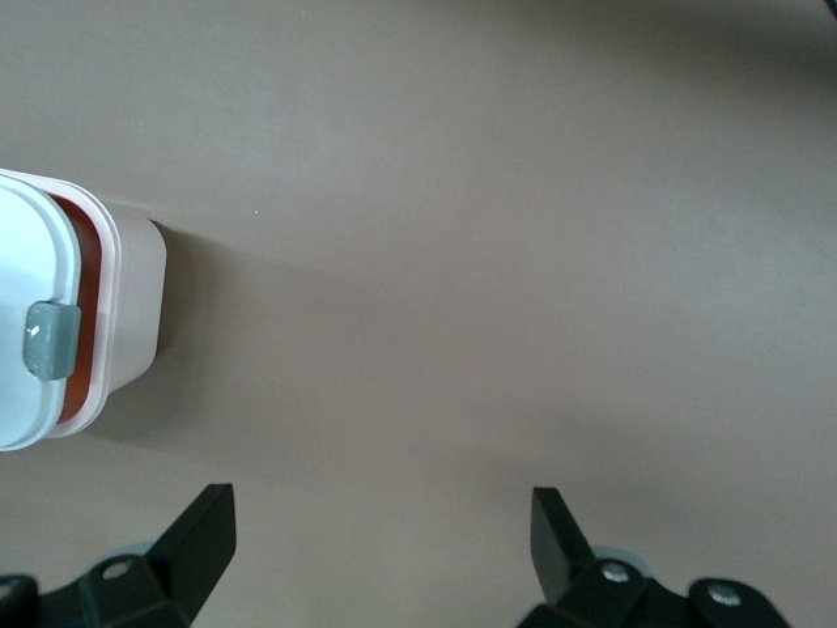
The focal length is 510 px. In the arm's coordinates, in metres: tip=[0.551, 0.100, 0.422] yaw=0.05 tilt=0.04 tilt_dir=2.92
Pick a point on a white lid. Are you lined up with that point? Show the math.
White lid: at (39, 245)
Spot straight below the gripper: (423, 328)
Gap right in the picture ≈ -0.307 m
Gap up in the picture ≈ 0.096 m
Picture right, in the arm's axes = (cos(yaw), sin(yaw)) = (cos(0.05), sin(0.05)) = (0.999, 0.050)
Picture up, in the arm's axes = (-sin(yaw), cos(yaw)) = (-0.050, 0.999)
Move = gap right · picture right + gap up · picture up = -0.307 · (0.999, 0.050) + 0.096 · (-0.050, 0.999) = (-0.311, 0.081) m
Target = tip + move = (0.551, 0.100) + (-0.311, 0.081) = (0.240, 0.181) m
Distance to move = √((-0.311)² + 0.081²) = 0.321 m
Lined up (within 0.02 m)? 0.321 ≥ 0.02, so no
